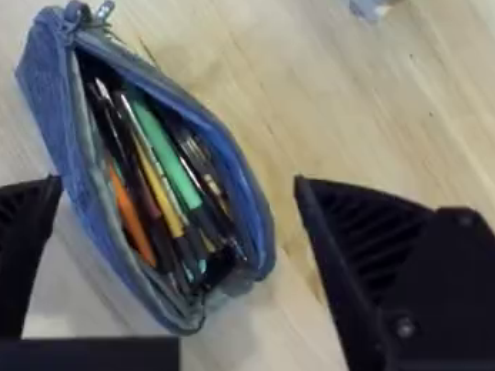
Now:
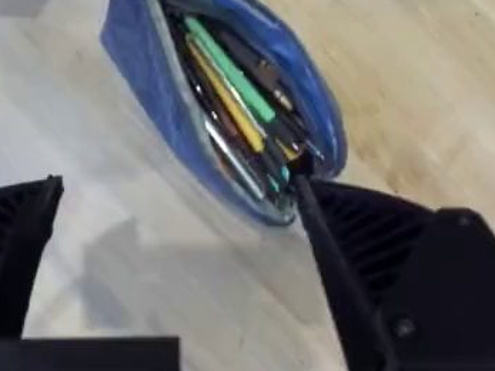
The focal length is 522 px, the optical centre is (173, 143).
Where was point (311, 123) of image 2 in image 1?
[239, 220]
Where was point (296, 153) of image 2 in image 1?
[217, 246]
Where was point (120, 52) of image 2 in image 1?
[34, 93]
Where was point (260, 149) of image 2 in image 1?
[178, 234]
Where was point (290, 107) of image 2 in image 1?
[219, 193]
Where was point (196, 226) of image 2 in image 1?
[91, 306]
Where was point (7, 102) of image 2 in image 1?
out of view
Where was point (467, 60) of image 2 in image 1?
[412, 162]
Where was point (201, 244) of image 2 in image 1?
[93, 328]
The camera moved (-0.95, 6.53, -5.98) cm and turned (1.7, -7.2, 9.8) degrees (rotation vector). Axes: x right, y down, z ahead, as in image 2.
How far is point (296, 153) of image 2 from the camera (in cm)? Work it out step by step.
Same point in image 1: (217, 246)
Lens distortion: small
With the camera's turn undone = (217, 246) rotated by (-1.7, 7.2, -9.8) degrees = (303, 250)
Disparity in y = 250 - 153 = 97 px
Pixels from centre = 250 - 143 = 107 px
Depth = (focal length * move down - pixels from centre * move ahead) / disparity = (522 * 6.53 - 107 * (-5.98)) / 97 = (3408.66 - (-639.86)) / 97 = 4048.52 / 97 = 41.7 cm
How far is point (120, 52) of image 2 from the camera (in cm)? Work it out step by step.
Same point in image 1: (34, 93)
Lens distortion: small
With the camera's turn undone = (34, 93) rotated by (-1.7, 7.2, -9.8) degrees = (97, 128)
Disparity in y = 128 - 52 = 76 px
Pixels from centre = 128 - 143 = -15 px
Depth = (focal length * move down - pixels from centre * move ahead) / disparity = (522 * 6.53 - (-15) * (-5.98)) / 76 = (3408.66 - 89.7) / 76 = 3318.96 / 76 = 43.7 cm
